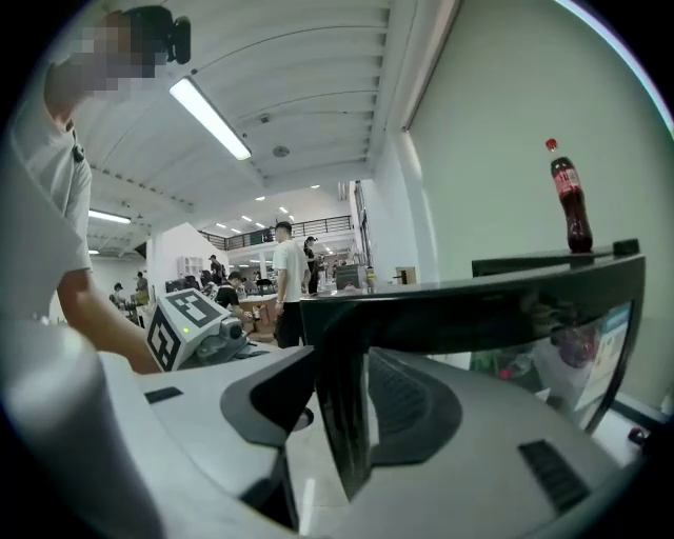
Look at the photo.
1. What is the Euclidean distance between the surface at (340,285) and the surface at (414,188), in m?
approximately 2.13 m
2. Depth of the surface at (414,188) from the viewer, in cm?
approximately 145 cm
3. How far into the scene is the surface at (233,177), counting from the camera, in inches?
approximately 86 in
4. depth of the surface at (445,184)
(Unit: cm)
approximately 110 cm
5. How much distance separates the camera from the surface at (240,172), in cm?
approximately 212 cm
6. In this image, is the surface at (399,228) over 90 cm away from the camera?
yes
